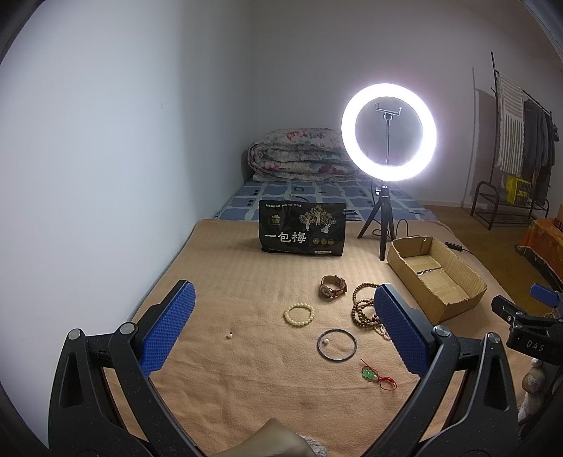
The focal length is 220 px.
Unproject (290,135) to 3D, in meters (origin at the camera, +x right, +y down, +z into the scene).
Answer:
(0.049, -0.518, 1.232)

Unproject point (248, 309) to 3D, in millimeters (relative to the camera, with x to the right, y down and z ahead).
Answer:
(-69, 180, 422)

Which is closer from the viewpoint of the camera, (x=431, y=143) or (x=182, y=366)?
(x=182, y=366)

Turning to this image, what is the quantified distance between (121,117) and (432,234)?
1010 millimetres

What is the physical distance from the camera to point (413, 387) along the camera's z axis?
0.23 meters

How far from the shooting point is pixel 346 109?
466 mm

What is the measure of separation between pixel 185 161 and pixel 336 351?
0.68 meters

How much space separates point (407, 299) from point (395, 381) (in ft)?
0.70

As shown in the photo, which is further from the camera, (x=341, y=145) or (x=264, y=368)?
(x=341, y=145)

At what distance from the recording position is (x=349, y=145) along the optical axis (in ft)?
1.67

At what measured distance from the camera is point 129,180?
0.40 m

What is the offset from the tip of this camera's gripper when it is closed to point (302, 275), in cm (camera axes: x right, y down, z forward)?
(4.9, 9.6, 38.9)

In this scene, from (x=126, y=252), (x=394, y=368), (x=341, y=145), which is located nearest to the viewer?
(x=394, y=368)

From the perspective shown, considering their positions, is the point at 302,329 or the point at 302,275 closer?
the point at 302,329

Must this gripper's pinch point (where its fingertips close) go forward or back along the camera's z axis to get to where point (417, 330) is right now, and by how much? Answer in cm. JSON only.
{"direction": "back", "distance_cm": 6.5}

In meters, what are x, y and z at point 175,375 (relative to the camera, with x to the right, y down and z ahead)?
(-0.181, 0.261, 0.267)

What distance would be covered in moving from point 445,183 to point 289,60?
1853 mm

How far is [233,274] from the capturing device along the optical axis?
525 millimetres

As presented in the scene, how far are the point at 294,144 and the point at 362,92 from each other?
82.8 cm

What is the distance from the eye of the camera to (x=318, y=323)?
0.39 m

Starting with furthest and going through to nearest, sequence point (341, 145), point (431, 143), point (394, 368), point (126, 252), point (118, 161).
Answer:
point (341, 145) → point (431, 143) → point (126, 252) → point (118, 161) → point (394, 368)

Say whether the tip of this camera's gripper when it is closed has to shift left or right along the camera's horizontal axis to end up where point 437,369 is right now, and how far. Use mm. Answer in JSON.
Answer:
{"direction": "right", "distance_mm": 50}

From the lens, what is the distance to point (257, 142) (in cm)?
123.5

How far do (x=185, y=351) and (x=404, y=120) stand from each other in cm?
71.6

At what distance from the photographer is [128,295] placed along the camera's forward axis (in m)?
0.38

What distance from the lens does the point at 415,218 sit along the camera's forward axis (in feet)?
2.69

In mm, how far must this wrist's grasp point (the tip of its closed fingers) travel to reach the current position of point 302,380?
263
